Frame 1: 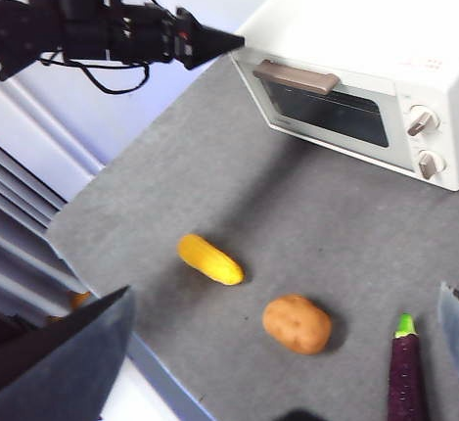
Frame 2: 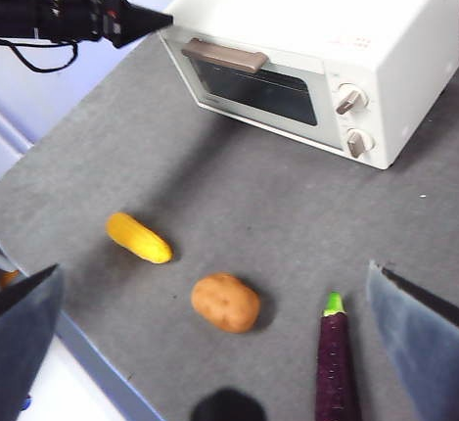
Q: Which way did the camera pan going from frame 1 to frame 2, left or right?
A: Right.
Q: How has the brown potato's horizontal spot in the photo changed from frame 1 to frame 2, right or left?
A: Left.
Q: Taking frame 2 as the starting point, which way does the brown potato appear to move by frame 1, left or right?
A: Right.
